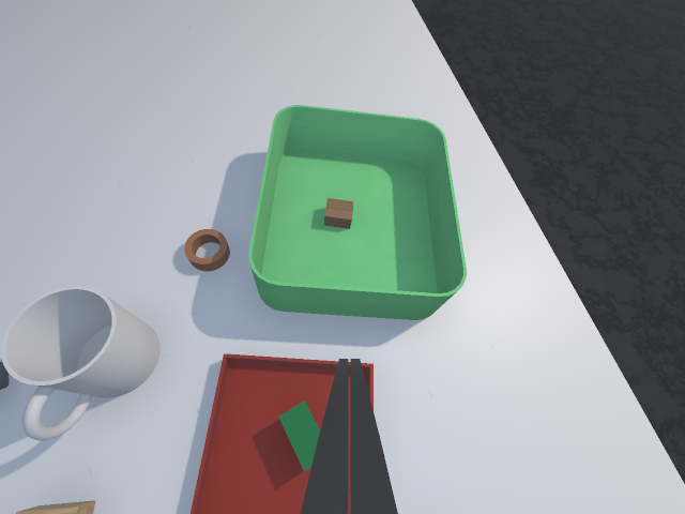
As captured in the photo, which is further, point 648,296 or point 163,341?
point 648,296

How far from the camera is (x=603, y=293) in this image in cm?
134.2

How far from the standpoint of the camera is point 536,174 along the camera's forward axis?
63.81 inches

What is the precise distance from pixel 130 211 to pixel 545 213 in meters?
1.614

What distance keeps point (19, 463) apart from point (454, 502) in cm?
39.7

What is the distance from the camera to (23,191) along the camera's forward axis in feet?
1.385

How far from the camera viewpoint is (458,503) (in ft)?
1.040

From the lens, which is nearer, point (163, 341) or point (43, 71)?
point (163, 341)

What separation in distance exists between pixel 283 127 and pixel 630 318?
1.535m

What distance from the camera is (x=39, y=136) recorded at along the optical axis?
465 mm

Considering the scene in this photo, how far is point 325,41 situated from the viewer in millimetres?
644

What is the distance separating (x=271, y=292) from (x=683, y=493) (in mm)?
470

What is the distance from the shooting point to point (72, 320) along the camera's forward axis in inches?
12.29

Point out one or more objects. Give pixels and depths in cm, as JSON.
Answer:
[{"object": "bin", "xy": [382, 230], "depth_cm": 45.0}, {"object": "mug", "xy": [70, 345], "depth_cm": 32.3}, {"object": "block", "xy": [301, 433], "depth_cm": 30.0}, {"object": "tray", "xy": [256, 436], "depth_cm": 32.2}]

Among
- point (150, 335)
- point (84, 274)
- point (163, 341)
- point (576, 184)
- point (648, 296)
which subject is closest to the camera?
point (150, 335)

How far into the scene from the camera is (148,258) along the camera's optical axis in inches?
15.68

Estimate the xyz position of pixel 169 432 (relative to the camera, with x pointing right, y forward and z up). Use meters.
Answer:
(-0.165, 0.319, -0.167)

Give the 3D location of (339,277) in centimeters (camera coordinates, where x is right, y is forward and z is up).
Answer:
(-0.3, 41.0, -2.6)
